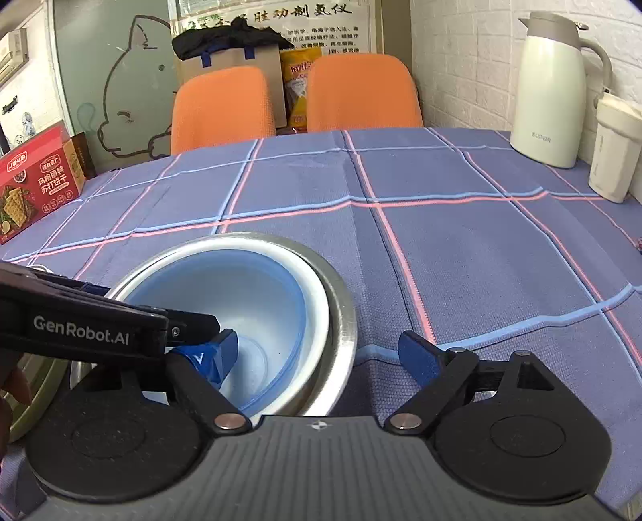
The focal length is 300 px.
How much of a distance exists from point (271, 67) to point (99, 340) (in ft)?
3.964

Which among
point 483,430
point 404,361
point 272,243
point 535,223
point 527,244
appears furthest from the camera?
point 535,223

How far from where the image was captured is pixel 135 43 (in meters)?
0.968

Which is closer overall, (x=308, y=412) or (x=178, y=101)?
(x=308, y=412)

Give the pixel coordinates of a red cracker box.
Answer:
[32, 192]

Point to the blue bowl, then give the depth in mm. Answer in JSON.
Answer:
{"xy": [257, 305], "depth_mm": 164}

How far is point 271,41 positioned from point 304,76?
221mm

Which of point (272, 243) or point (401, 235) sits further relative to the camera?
point (401, 235)

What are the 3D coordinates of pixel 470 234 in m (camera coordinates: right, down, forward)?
(0.125, -0.023, 0.230)

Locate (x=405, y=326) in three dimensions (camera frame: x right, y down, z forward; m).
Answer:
(0.049, 0.038, 0.166)

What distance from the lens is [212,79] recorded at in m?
0.778

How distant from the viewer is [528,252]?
0.205 metres

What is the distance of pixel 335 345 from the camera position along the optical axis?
11.3 centimetres

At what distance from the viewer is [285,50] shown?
3.410ft

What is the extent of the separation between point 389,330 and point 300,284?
6.3 centimetres

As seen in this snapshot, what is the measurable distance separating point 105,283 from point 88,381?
0.201 meters

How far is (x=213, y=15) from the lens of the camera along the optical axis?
934 millimetres

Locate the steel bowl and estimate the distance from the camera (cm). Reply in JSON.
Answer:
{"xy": [341, 317], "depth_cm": 12.2}

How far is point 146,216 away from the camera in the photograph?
310mm

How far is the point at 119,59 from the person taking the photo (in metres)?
1.008
